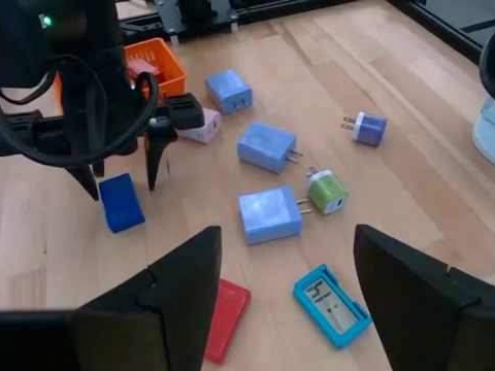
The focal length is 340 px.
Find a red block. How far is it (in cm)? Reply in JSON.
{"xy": [234, 297], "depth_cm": 28.5}
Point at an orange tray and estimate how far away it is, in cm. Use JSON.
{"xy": [152, 51], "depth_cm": 47.7}
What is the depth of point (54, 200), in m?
0.375
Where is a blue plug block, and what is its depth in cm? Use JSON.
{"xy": [124, 215], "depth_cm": 33.9}
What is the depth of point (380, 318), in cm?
8.8
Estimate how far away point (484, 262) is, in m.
0.313
